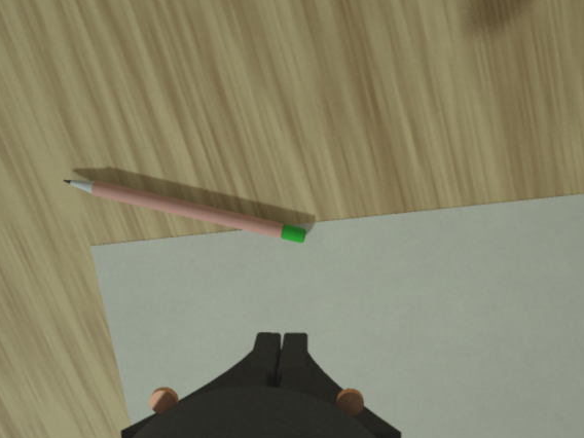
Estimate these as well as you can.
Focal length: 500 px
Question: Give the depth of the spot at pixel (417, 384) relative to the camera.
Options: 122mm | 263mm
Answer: 263mm

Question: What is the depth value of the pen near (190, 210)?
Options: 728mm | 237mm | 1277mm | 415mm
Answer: 237mm

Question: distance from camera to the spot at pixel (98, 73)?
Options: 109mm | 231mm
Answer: 231mm

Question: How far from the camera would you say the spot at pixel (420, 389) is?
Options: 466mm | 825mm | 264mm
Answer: 264mm

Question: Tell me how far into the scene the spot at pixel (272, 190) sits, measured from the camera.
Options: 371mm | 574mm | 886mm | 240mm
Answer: 240mm

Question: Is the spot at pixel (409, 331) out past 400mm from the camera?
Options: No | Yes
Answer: No

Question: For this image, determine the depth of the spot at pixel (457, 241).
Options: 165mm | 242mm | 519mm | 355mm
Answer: 242mm

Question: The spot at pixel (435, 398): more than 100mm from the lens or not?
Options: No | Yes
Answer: Yes

